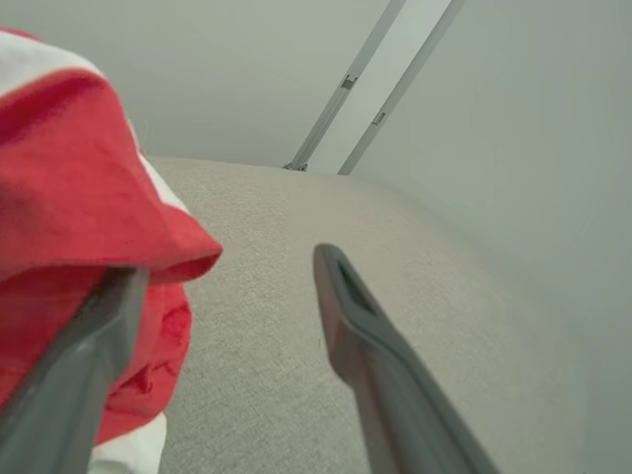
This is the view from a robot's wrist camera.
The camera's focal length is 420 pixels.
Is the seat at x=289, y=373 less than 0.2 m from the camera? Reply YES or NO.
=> NO
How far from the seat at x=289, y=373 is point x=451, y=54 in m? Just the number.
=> 0.963
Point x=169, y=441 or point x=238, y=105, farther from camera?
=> point x=238, y=105
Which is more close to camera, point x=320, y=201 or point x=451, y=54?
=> point x=320, y=201
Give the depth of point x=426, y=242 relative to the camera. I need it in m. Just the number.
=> 0.651
